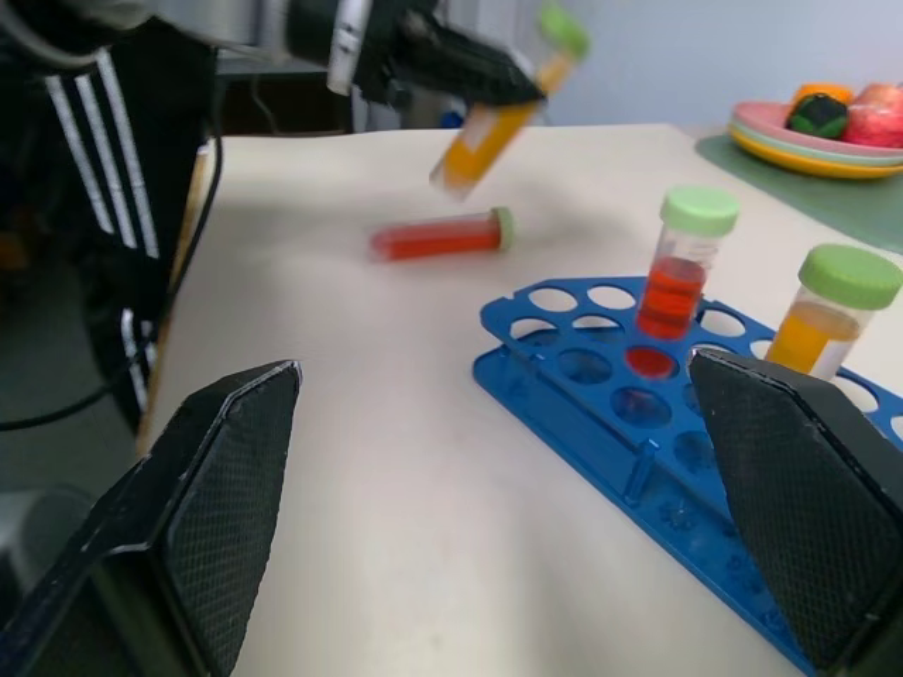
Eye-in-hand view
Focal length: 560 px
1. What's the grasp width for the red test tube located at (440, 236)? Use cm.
2.7 centimetres
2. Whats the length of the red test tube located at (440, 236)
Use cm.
10.6 centimetres
